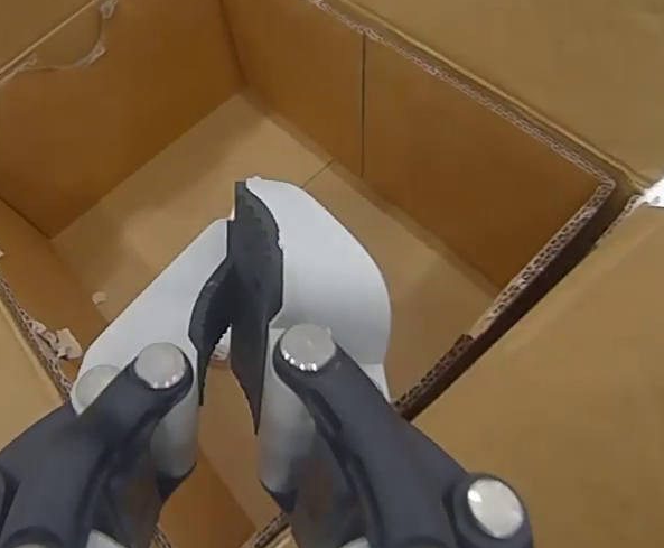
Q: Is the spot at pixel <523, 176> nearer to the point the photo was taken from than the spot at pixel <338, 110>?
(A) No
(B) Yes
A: (B) Yes
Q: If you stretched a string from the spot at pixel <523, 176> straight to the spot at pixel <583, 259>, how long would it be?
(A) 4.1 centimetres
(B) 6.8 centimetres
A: (B) 6.8 centimetres
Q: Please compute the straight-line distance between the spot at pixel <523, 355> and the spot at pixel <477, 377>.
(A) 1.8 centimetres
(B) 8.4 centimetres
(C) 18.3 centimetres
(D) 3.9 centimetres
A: (A) 1.8 centimetres
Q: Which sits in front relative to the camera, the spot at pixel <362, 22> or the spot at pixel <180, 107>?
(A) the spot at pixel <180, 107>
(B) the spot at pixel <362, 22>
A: (B) the spot at pixel <362, 22>
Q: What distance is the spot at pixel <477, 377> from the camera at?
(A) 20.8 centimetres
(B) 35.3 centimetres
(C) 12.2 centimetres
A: (A) 20.8 centimetres
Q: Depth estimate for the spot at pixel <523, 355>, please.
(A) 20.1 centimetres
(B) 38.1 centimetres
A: (A) 20.1 centimetres
